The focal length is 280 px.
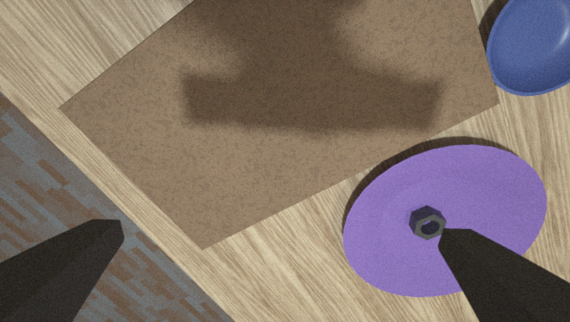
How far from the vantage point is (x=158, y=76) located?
0.178m

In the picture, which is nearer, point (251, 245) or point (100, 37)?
point (100, 37)

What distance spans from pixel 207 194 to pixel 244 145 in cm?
5.2

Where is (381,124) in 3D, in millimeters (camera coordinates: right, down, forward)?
(64, -24, 190)

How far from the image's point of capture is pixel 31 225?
1.202m

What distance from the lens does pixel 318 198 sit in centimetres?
32.5

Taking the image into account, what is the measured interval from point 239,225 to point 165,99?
11.1 cm

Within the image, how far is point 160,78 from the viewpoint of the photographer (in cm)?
17.8

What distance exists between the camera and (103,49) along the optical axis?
9.99 inches

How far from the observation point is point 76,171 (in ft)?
3.530

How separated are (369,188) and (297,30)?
18.2 cm

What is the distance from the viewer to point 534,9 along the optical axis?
23.1cm

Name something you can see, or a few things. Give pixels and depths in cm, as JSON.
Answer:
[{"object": "bowl", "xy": [530, 46], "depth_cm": 24.4}, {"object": "nut", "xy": [428, 227], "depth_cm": 32.9}, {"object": "plate", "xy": [460, 195], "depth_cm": 31.5}, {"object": "box", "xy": [279, 100], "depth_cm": 18.4}]

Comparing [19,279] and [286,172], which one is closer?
[19,279]

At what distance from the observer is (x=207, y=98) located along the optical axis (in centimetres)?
18.4

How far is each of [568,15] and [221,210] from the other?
32.2cm

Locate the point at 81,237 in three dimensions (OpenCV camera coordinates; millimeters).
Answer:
(-52, 20, 73)
